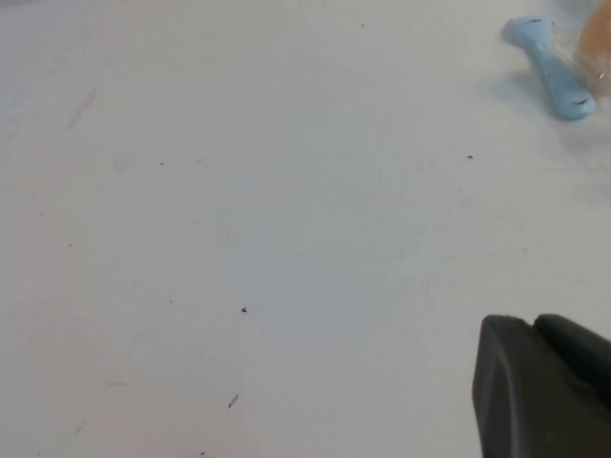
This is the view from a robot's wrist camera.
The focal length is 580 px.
The range from the camera to pixel x=327, y=343 is 28 cm.
Taking depth into account, pixel x=468, y=60 and pixel x=8, y=167 are 37 cm apart.
Looking through the camera, pixel x=257, y=66 is about 51 cm away.
The camera is separated from pixel x=468, y=60 by 45 cm.
The real-world distance between pixel x=327, y=343 and pixel x=353, y=313 is approximately 2 cm.
